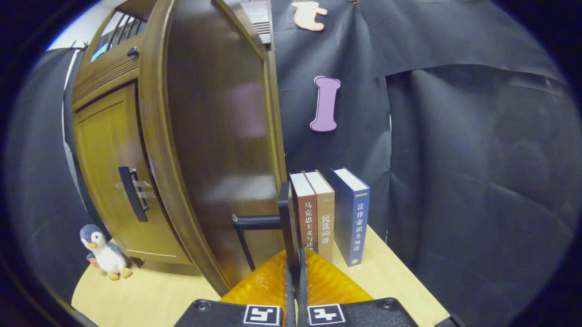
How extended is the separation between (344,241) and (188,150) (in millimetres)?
497

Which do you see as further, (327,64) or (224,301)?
(327,64)

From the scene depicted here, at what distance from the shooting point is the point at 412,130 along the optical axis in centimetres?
73.7

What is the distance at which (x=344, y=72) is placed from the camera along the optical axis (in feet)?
2.884

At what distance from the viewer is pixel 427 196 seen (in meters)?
0.648

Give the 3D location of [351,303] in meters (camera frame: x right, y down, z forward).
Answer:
(0.026, 0.068, 0.060)

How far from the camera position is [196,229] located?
0.092m

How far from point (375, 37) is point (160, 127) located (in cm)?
115.9

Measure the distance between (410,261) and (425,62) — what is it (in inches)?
41.37

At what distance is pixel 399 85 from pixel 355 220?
75.9 cm

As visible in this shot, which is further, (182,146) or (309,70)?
(309,70)

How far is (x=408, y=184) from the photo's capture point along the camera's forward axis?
81.6cm

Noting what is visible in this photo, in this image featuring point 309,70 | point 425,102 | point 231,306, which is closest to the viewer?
point 231,306

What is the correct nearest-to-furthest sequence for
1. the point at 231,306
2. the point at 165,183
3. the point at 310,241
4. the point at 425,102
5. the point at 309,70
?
1. the point at 231,306
2. the point at 165,183
3. the point at 310,241
4. the point at 425,102
5. the point at 309,70

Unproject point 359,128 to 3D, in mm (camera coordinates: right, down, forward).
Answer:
(355, -212, 956)

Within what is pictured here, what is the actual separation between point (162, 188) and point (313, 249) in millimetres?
442

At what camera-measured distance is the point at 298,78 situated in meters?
0.840

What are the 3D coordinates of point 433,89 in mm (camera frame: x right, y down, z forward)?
(533, -329, 542)

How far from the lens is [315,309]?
0.196 feet

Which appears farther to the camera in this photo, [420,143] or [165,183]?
[420,143]

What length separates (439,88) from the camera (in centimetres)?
51.3

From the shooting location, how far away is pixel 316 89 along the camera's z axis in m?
0.869

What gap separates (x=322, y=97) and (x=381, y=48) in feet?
1.518
